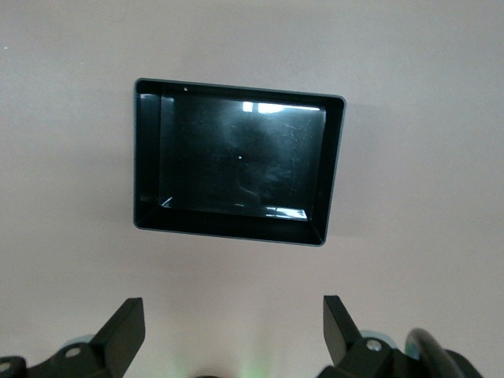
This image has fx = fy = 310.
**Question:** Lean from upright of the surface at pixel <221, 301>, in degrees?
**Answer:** 90°

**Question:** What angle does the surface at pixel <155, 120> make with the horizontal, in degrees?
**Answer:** 84°

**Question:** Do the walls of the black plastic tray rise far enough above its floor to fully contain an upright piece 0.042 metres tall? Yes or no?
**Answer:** yes

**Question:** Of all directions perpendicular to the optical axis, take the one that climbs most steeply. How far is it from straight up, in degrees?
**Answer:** 77°

